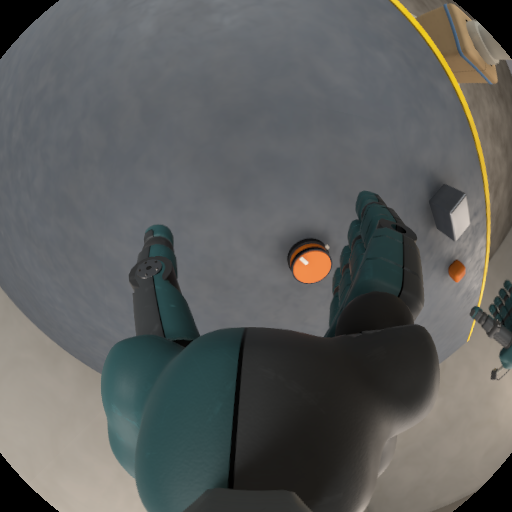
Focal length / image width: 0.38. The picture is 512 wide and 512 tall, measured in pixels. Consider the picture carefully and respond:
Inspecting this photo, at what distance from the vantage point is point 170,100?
0.176 meters

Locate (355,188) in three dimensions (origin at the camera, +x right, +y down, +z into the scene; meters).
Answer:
(0.144, -0.098, 0.245)

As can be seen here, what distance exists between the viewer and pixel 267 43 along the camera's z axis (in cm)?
13.7

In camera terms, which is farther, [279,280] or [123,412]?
[279,280]

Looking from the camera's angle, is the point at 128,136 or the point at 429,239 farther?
the point at 429,239

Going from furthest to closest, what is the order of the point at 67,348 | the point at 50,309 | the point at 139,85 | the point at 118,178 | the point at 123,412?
the point at 67,348 > the point at 50,309 > the point at 118,178 > the point at 139,85 > the point at 123,412

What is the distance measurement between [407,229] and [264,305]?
1.004ft

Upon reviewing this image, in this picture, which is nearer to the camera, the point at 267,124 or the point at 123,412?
the point at 123,412

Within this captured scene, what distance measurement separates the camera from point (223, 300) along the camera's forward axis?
13.93 inches

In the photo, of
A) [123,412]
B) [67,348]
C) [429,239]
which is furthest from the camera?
[67,348]

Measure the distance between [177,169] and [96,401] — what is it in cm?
132.0

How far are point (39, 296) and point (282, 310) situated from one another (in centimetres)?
84.7

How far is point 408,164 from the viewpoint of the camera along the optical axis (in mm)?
217

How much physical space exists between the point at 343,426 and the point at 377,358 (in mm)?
18

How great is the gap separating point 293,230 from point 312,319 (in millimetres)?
217

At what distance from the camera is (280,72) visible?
0.531 feet

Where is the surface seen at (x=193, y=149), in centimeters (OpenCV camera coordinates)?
(-8.0, -13.7, 21.5)

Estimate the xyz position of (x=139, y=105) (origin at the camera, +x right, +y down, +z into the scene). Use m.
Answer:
(-0.157, -0.202, 0.172)

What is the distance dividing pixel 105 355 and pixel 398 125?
106.2cm

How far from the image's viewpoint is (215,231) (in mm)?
279

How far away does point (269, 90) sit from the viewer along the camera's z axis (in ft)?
0.579

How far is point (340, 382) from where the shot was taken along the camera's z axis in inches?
1.00

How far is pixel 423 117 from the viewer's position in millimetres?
169
